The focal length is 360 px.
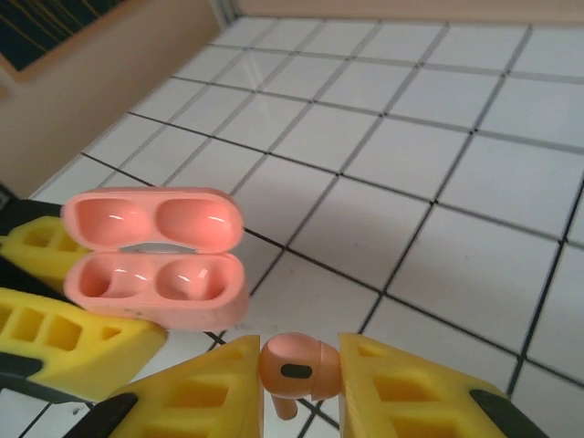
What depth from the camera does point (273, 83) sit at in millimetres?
522

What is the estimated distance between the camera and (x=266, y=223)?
1.194 ft

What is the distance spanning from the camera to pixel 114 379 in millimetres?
123

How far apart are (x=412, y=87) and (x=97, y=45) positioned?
19.98 inches

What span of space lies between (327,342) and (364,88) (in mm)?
323

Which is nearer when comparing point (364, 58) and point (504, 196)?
point (504, 196)

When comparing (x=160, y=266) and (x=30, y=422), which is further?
(x=30, y=422)

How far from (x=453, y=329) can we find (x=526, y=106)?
0.25m

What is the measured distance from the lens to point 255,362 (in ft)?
0.25

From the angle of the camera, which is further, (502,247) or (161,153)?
(161,153)

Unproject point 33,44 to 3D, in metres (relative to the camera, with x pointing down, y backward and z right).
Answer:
(-0.262, -0.524, -0.380)

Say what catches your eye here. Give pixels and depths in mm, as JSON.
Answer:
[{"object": "case", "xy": [154, 259], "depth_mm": 121}]

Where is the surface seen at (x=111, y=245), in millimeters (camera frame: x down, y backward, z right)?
(8, -124, -62)

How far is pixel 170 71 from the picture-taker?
2.131 ft

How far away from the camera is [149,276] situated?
12.1 centimetres

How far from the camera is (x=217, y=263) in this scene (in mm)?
121

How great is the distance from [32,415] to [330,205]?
0.32 m

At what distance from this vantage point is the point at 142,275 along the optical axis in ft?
0.40
